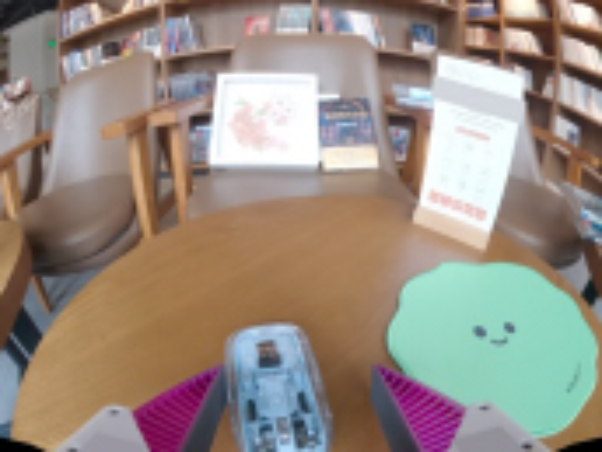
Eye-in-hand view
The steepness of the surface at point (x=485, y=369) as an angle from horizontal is 0 degrees.
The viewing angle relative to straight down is 59 degrees.
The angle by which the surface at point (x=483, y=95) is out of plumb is 1 degree.
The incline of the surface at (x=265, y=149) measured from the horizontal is 56 degrees.
